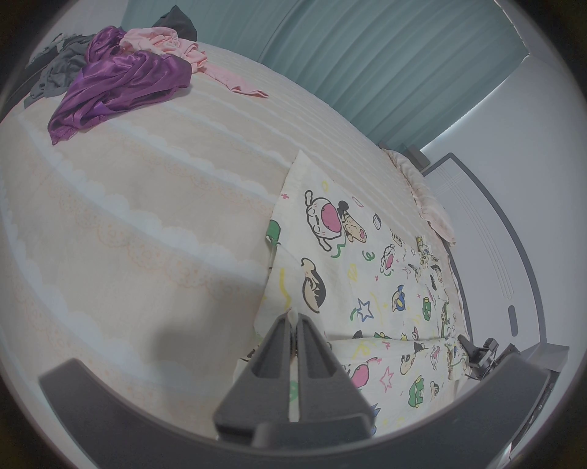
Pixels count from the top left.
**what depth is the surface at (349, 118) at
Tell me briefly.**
From the viewpoint of this photo, the surface at (349, 118) is 110.5 cm away.

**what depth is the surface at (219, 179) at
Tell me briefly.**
From the viewpoint of this photo, the surface at (219, 179) is 13.2 cm away.

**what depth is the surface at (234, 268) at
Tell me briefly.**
From the viewpoint of this photo, the surface at (234, 268) is 10.3 cm away.

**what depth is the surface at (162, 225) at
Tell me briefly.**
From the viewpoint of this photo, the surface at (162, 225) is 8.9 cm away.

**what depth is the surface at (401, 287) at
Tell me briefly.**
From the viewpoint of this photo, the surface at (401, 287) is 20.2 cm away.

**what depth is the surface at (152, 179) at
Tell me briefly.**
From the viewpoint of this photo, the surface at (152, 179) is 9.7 cm away.

